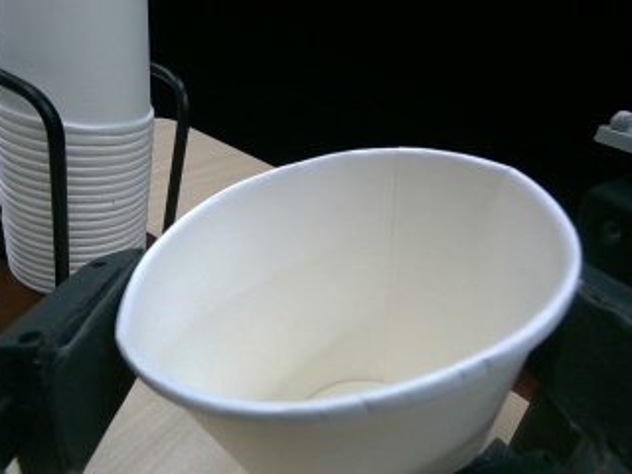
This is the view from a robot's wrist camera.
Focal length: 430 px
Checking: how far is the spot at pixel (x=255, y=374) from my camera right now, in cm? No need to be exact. 10 cm, roughly.
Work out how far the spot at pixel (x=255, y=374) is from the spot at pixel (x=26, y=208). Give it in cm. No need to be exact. It's about 16 cm.
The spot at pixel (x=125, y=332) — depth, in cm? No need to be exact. 7 cm or so.
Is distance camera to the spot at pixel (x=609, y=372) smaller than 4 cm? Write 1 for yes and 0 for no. 0
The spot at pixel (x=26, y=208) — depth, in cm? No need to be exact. Estimated at 20 cm.
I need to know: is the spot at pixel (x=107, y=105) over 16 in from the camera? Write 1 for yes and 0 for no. 0
